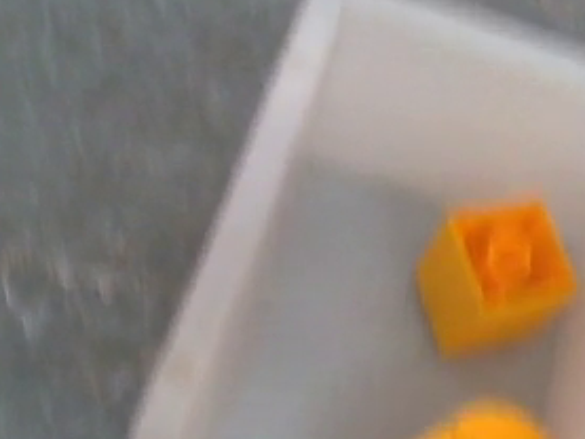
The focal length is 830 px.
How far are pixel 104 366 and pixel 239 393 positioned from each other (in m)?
0.042

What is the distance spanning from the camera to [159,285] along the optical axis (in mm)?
268

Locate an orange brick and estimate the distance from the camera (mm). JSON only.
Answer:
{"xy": [499, 273], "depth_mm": 244}

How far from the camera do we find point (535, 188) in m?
0.267

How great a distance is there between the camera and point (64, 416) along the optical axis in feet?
0.796

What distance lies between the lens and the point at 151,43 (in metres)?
0.315

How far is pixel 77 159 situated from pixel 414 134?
0.113m

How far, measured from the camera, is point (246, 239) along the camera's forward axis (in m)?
0.193

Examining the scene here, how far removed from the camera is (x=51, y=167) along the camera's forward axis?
0.284 metres

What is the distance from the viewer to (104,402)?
0.246 m

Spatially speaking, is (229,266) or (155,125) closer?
(229,266)

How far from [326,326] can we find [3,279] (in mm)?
102

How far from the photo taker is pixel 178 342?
177 mm

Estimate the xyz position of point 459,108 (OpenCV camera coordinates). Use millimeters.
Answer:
(50, -33, 250)

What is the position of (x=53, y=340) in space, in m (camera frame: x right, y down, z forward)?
(-0.073, 0.037, 0.254)

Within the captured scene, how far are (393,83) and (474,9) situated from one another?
0.115 metres

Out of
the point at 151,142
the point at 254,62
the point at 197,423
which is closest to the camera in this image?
the point at 197,423

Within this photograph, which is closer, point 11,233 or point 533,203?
point 533,203
